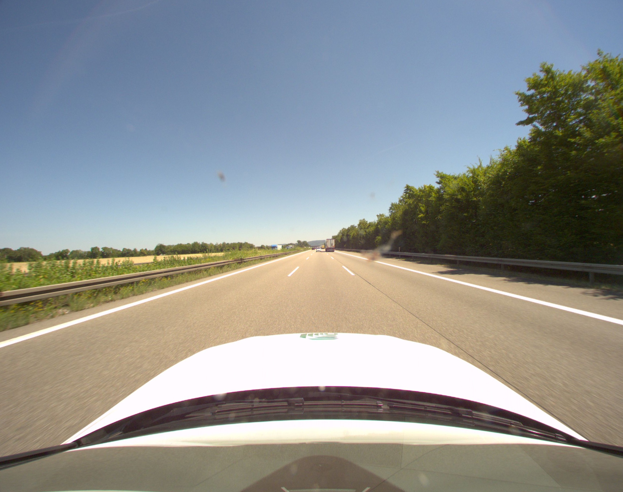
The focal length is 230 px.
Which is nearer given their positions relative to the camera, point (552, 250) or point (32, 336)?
point (32, 336)

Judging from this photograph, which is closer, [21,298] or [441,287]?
[21,298]

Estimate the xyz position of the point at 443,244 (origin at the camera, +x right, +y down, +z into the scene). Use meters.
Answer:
(11.02, -0.01, 20.08)

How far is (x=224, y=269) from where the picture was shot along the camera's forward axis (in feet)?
51.2

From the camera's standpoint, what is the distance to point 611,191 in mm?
8692

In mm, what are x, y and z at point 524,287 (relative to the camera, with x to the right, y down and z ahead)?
(7125, 1457, 7947)

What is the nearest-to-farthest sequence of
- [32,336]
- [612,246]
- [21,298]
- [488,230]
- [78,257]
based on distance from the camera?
[32,336], [21,298], [78,257], [612,246], [488,230]

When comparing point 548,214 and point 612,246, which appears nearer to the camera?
point 612,246

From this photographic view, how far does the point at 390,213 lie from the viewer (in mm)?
39773

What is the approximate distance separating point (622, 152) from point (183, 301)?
15.8m

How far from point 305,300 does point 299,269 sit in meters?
9.53

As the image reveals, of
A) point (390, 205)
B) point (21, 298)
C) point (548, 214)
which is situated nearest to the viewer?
point (21, 298)

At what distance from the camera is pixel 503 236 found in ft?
45.9

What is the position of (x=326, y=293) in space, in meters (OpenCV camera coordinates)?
(0.34, 1.57, 7.54)

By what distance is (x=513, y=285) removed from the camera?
8.55 metres

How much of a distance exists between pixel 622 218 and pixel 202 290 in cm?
1537

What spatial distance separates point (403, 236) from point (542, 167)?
1957 cm

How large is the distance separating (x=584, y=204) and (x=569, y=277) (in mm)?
3745

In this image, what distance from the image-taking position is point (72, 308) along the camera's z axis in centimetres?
605

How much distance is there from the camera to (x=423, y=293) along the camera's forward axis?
24.1 ft

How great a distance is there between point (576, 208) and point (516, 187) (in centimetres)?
296

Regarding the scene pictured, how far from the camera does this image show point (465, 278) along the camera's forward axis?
34.0 feet

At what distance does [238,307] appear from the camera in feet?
19.6
